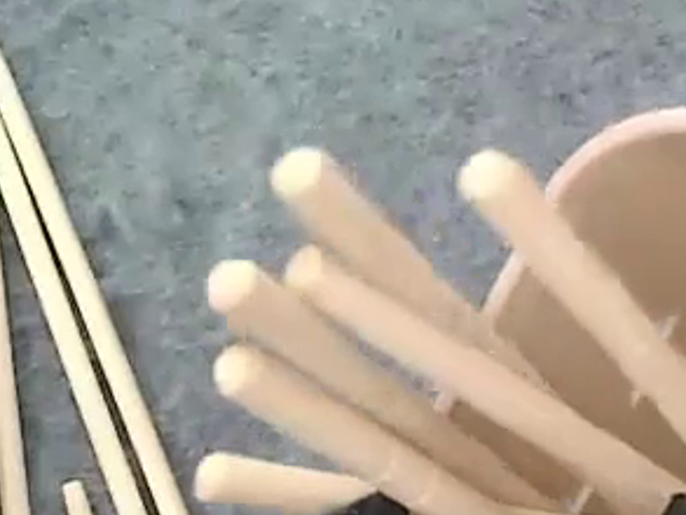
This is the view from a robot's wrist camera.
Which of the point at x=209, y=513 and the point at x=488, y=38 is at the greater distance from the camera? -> The point at x=488, y=38
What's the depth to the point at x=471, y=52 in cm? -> 27.3 cm
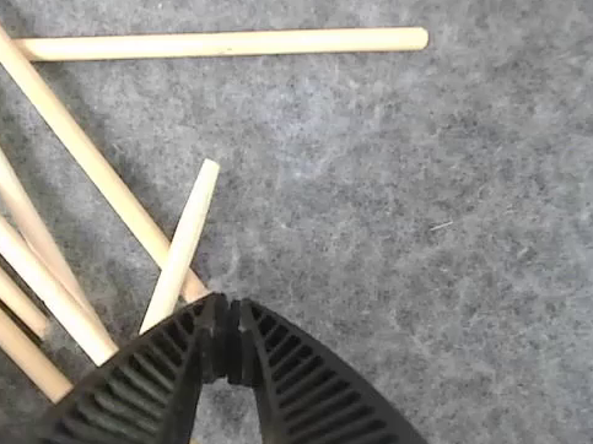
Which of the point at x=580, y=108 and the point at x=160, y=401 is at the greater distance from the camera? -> The point at x=580, y=108
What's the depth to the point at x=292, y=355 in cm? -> 10.6 cm
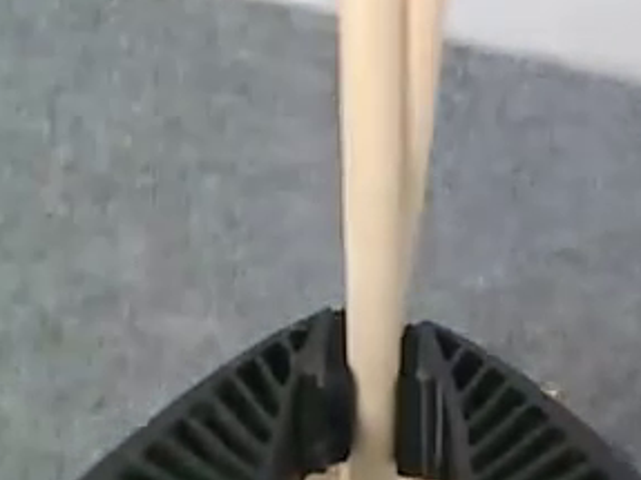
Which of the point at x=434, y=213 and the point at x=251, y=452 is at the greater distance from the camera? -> The point at x=434, y=213
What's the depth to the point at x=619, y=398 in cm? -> 37.5 cm
